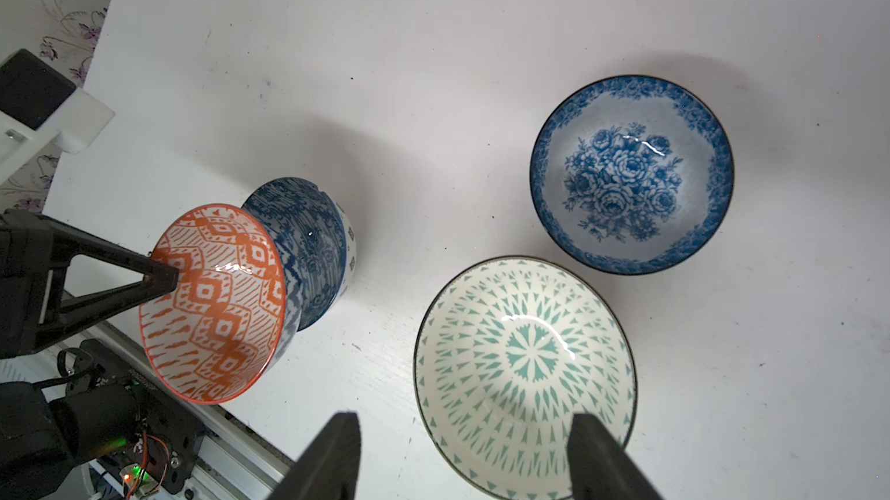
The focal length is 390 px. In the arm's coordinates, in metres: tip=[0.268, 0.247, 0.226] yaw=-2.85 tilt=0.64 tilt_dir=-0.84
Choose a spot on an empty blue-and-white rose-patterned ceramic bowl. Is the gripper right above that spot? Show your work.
Empty blue-and-white rose-patterned ceramic bowl: pixel (631, 174)
Where the gripper would land: (534, 325)
Offset right in the picture ≈ 0.065 m
Offset up in the picture ≈ 0.097 m
Picture right, in the arm's axes = (cos(yaw), sin(yaw)) = (cos(-2.85), sin(-2.85)) = (-0.958, -0.287)
Picture up, in the arm's axes = (-sin(yaw), cos(yaw)) = (0.287, -0.958)
Move = offset right × picture right + offset up × picture up = 0.065 × (-0.958, -0.287) + 0.097 × (0.287, -0.958) = (-0.034, -0.112) m
Target = tip + move = (0.268, 0.247) + (-0.034, -0.112) = (0.234, 0.135) m
Length of the move = √((-0.034)² + (-0.112)²) = 0.117 m
Lined up (within 0.02 m)? 0.117 ≥ 0.02, so no
